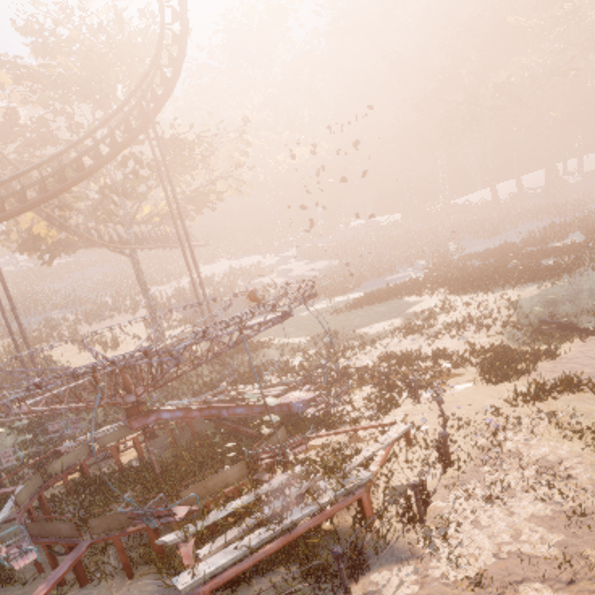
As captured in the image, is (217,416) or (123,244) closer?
(217,416)

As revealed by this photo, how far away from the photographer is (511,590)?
6263 mm

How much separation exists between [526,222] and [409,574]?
178 ft

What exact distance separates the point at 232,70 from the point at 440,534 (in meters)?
62.0

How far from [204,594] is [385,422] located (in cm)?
581

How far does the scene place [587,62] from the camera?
6810 centimetres

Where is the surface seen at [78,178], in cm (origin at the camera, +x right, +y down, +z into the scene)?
(-891, -466, 2148)

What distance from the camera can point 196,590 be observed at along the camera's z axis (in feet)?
22.1

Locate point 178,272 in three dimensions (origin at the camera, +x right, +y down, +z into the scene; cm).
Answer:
(-1383, -254, 6020)

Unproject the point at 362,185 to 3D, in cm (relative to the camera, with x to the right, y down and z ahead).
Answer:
(837, -1408, 7094)

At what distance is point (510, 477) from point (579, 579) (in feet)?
9.10

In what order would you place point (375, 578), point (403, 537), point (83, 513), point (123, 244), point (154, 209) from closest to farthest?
point (375, 578)
point (403, 537)
point (83, 513)
point (123, 244)
point (154, 209)

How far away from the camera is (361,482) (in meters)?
8.67

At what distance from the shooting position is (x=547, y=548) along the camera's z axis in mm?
6874

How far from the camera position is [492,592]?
248 inches

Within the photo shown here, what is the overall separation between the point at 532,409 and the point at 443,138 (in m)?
52.6

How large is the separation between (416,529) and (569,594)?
245 cm

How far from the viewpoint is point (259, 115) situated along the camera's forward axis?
57.7 m

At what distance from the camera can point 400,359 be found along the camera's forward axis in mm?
19405

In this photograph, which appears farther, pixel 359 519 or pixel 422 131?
pixel 422 131

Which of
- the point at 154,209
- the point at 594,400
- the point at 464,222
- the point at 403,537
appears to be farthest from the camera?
the point at 464,222

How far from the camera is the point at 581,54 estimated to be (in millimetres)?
61985
